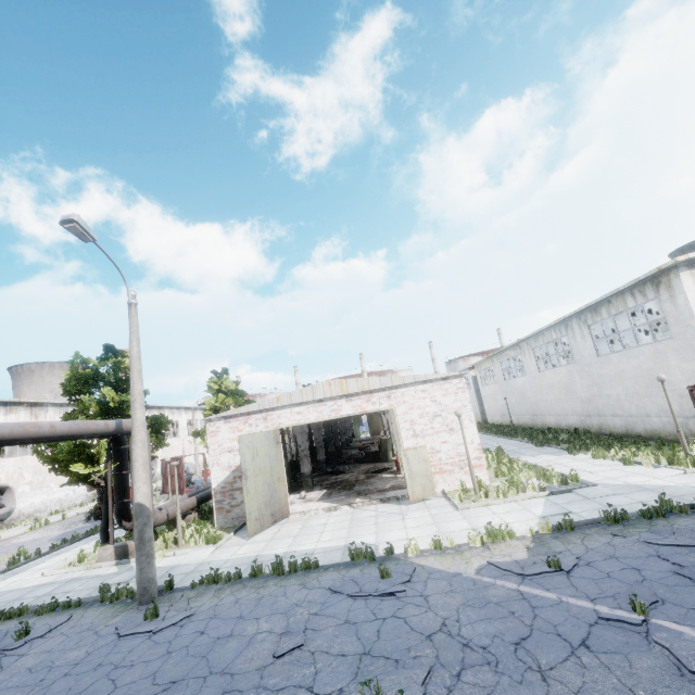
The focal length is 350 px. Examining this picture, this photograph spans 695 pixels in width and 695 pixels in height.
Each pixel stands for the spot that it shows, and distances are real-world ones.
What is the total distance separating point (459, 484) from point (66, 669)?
13.1 m

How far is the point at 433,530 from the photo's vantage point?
10984 mm

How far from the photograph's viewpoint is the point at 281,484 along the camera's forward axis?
51.7 feet

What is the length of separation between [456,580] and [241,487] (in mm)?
11334

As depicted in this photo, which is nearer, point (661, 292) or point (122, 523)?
point (122, 523)

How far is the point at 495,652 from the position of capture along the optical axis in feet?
17.6

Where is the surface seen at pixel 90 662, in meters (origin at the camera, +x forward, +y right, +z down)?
(6.99, -5.17, 6.35)

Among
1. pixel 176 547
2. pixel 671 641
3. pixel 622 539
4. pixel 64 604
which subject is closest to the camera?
pixel 671 641

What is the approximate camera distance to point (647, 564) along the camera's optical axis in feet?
23.1

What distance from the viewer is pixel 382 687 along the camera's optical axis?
5023 millimetres

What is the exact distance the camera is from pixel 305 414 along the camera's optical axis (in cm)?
1661

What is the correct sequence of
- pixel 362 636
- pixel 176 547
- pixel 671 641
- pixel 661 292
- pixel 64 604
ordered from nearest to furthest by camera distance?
pixel 671 641 < pixel 362 636 < pixel 64 604 < pixel 176 547 < pixel 661 292

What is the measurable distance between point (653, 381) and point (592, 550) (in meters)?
14.1

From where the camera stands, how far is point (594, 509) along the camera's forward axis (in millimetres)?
10367

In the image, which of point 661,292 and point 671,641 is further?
point 661,292

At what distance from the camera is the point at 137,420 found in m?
10.2

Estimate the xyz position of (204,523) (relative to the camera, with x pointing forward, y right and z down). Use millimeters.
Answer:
(16594, -6819, 8427)

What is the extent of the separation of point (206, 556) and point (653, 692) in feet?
40.0

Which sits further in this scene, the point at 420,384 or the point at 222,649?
the point at 420,384

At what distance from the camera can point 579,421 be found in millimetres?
24781

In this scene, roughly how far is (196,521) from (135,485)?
933cm

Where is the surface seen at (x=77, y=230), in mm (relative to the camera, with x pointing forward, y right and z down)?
(9312, -7232, -3128)

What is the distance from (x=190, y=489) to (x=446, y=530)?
27.7 m
